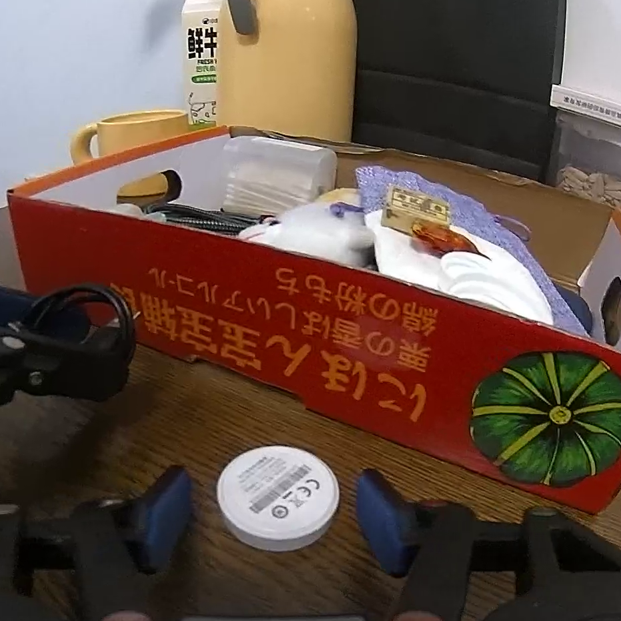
Operator: Scanning the photo from right to left, which object comes up first: the white round puck or the yellow mug?
Robot: The white round puck.
Operator: If the robot turns its camera a little to the right, does the yellow mug move toward the middle of the view?
Robot: No.
Operator: Would the white round puck need a longer hook than the yellow mug to pull it in to the camera?
Robot: No.
Operator: Starting from the middle of the photo, should the arm slide right or left to touch the box near column 557, row 415?
Robot: Right.
